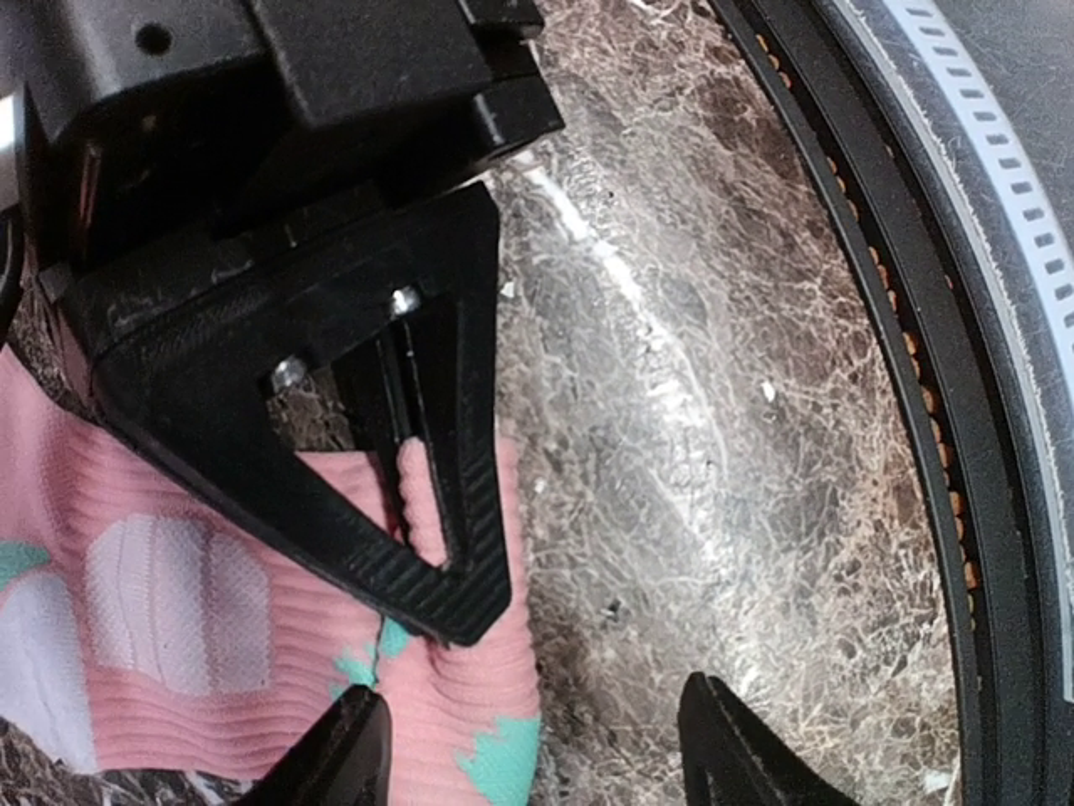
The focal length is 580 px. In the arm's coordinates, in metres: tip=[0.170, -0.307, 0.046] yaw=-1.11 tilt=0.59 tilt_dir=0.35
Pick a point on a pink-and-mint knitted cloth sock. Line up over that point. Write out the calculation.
Pink-and-mint knitted cloth sock: at (170, 645)
Where the gripper would land: (529, 680)
Gap right in the picture ≈ -0.081 m
Gap up in the picture ≈ 0.002 m
Picture right, in the arm's axes = (cos(yaw), sin(yaw)) = (cos(-1.11), sin(-1.11)) = (0.445, -0.896)
Picture up, in the arm's axes = (-sin(yaw), cos(yaw)) = (0.896, 0.445)
Move = gap right * picture right + gap up * picture up = -0.081 * (0.445, -0.896) + 0.002 * (0.896, 0.445) = (-0.034, 0.073) m
Goal = tip + move = (0.170, -0.307) + (-0.034, 0.073) = (0.136, -0.234) m
Length of the move = sqrt((-0.034)^2 + 0.073^2) = 0.081 m
Lined up before moving (within 0.02 m)? 0.081 >= 0.02, so no
